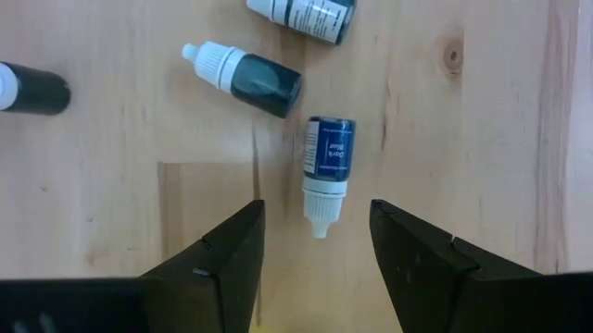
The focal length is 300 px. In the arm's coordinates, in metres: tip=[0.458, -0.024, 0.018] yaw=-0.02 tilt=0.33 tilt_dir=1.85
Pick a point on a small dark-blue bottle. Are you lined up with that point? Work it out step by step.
Small dark-blue bottle: at (327, 164)
Going straight down, the gripper lands at: (324, 211)
Offset right in the picture: about 0.001 m
Offset up in the picture: about 0.019 m
Picture right, in the arm's axes = (cos(yaw), sin(yaw)) = (cos(-0.02), sin(-0.02)) = (1.000, -0.020)
Picture up, in the arm's axes = (-sin(yaw), cos(yaw)) = (0.020, 1.000)
Move = offset right * picture right + offset up * picture up = 0.001 * (1.000, -0.020) + 0.019 * (0.020, 1.000) = (0.001, 0.019) m
New position = tip + move = (0.458, -0.024) + (0.001, 0.019) = (0.459, -0.005) m
Distance to move = sqrt(0.001^2 + 0.019^2) = 0.019 m
Lined up (within 0.02 m)? 0.019 < 0.02, so yes
